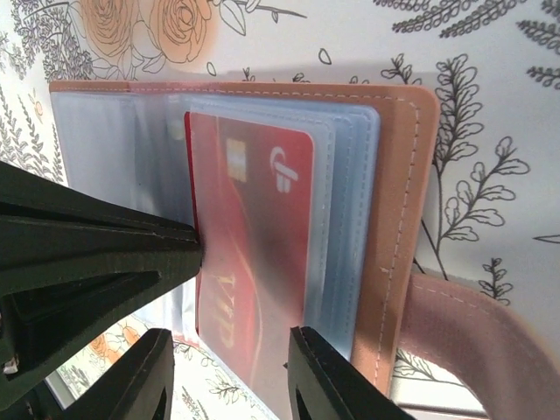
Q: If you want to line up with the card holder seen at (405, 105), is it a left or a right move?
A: right
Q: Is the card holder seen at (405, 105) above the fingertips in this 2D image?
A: yes
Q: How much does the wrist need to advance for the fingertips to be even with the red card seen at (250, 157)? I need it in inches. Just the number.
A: 0.9
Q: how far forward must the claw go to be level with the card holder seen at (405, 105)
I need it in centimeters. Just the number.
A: 0.7
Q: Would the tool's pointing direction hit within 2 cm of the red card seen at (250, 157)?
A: no
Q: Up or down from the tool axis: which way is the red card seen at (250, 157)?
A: up
